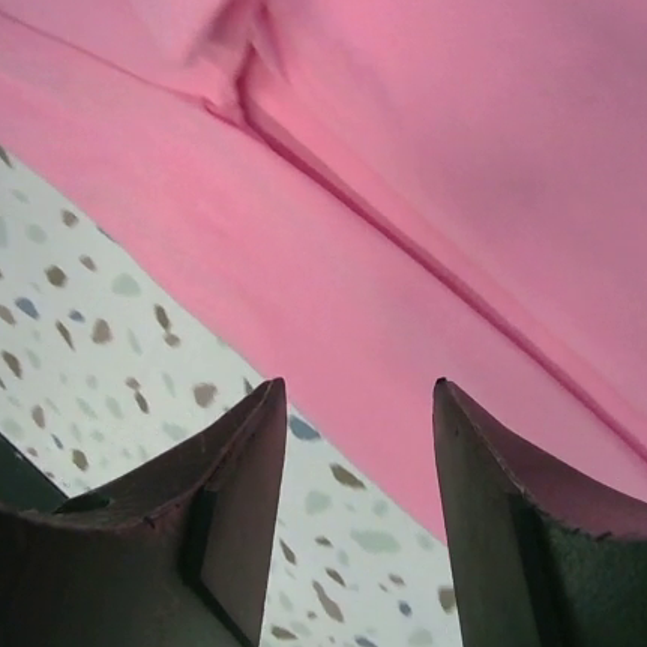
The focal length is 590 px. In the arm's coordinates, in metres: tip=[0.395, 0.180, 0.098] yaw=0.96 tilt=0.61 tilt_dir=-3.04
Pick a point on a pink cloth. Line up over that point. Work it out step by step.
Pink cloth: at (526, 176)
Spot straight below the gripper: (457, 282)
Gap right in the picture ≈ 0.021 m
Gap up in the picture ≈ 0.042 m
Picture right, in the arm's axes = (cos(yaw), sin(yaw)) = (cos(0.96), sin(0.96)) = (0.574, 0.819)
Picture up, in the arm's axes = (-sin(yaw), cos(yaw)) = (-0.819, 0.574)
Move = gap right × picture right + gap up × picture up = 0.021 × (0.574, 0.819) + 0.042 × (-0.819, 0.574) = (-0.022, 0.041) m
Target = tip + move = (0.395, 0.180) + (-0.022, 0.041) = (0.373, 0.221) m
Length of the move = √((-0.022)² + 0.041²) = 0.047 m
Lined up before moving (within 0.02 m)? 0.047 ≥ 0.02, so no
